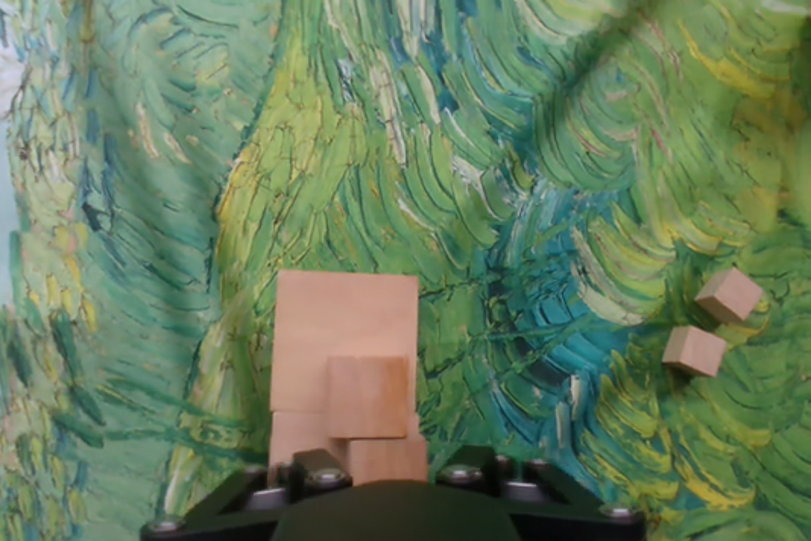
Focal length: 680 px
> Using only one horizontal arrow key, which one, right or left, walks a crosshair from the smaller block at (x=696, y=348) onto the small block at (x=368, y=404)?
Left
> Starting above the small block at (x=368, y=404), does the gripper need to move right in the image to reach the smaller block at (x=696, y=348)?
Yes
